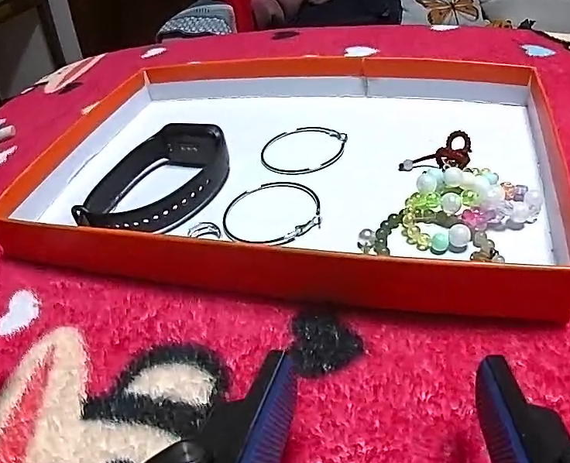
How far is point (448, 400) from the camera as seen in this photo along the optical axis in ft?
0.481

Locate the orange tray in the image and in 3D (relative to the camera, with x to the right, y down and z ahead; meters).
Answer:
[297, 279], at (0.004, 0.019, 0.183)

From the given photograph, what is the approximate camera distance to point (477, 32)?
42.0cm

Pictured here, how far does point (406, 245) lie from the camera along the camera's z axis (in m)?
0.205

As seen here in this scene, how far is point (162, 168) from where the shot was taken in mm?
294

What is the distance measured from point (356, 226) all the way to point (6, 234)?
19.6cm

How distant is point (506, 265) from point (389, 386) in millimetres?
58

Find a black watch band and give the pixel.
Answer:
(165,186)

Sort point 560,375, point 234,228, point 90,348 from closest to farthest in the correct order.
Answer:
1. point 560,375
2. point 90,348
3. point 234,228

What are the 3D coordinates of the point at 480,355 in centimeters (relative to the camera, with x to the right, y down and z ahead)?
(7.0, 4.6, 15.8)

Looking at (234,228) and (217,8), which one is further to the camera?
(217,8)

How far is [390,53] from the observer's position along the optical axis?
1.301 ft

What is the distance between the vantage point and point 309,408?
0.154 meters

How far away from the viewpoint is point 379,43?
0.423 m

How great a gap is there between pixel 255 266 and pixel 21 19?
286.3 centimetres

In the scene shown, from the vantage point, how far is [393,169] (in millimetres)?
250

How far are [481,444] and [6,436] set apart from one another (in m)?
0.184

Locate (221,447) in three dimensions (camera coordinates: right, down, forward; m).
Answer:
(-0.014, 0.041, 0.085)

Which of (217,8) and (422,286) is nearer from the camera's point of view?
(422,286)
